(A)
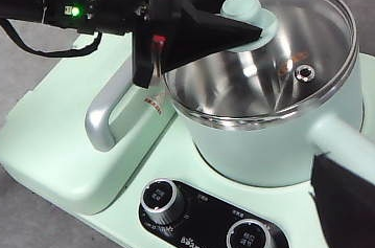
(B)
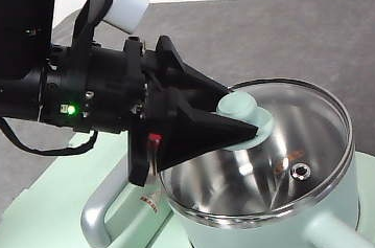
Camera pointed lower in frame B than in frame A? no
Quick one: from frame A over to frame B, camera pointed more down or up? up
